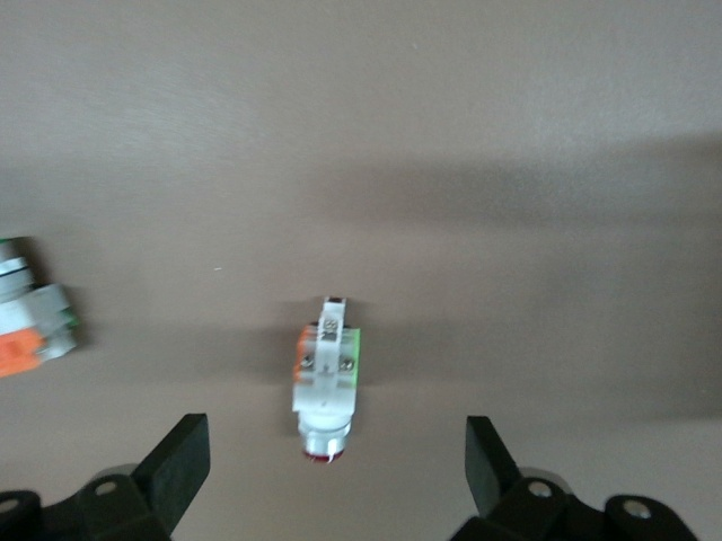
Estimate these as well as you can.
the red button len:
3.4 inches
the orange-red block distance from viewpoint:
8.0 inches
the red button aperture needed:
1.2 inches
